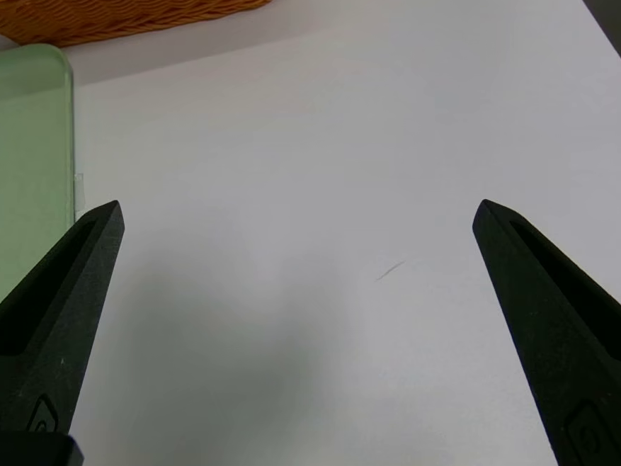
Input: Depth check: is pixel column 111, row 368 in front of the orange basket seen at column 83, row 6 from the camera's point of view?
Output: Yes
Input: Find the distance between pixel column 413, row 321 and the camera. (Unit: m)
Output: Approx. 0.278 metres
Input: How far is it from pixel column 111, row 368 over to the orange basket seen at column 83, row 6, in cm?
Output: Approx. 26.1 centimetres
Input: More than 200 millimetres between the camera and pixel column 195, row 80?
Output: Yes
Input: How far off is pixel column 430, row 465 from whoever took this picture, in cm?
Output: Approx. 24.8 centimetres
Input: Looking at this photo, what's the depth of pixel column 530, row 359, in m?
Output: Approx. 0.096 metres
